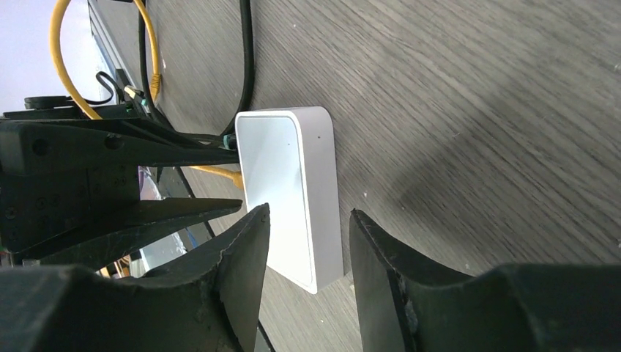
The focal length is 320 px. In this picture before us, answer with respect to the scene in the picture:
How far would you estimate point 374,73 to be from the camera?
14.0 cm

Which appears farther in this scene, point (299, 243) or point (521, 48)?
point (299, 243)

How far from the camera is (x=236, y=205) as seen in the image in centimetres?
22.7

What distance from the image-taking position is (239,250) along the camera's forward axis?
3.62 inches

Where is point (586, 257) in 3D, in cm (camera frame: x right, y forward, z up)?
(8.4, 9.6, -2.4)

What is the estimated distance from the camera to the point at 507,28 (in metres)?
0.098

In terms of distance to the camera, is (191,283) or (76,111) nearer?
(191,283)

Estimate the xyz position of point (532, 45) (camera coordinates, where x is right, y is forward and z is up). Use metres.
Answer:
(0.066, 0.094, 0.039)

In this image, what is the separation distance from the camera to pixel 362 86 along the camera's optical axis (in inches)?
5.77

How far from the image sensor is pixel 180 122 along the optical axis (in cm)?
35.2

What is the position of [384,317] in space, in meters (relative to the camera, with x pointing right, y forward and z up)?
(0.016, 0.072, -0.032)

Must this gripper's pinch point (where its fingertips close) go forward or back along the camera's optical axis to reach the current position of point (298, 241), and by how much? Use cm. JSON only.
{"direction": "forward", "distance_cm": 2.9}

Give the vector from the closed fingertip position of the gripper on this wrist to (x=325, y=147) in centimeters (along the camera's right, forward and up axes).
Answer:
(1.0, 1.5, 3.2)

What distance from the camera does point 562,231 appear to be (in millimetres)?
99

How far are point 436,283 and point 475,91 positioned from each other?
0.074 m

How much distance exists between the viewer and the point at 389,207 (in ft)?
0.496

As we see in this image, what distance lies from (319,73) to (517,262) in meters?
0.122

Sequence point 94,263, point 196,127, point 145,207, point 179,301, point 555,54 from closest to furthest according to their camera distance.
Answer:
point 179,301 → point 555,54 → point 94,263 → point 145,207 → point 196,127

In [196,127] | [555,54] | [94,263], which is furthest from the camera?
[196,127]

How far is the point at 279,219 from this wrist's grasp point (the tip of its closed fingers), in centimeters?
4.3

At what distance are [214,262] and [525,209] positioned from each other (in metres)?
0.100

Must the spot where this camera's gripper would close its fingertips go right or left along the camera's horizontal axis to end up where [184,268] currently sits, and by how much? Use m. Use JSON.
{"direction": "left", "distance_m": 0.028}

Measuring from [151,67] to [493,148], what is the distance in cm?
40.5

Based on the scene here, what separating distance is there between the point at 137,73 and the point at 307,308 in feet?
1.336

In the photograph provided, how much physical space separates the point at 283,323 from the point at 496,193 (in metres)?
0.218

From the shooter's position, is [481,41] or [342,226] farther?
[342,226]

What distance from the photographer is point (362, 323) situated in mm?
106
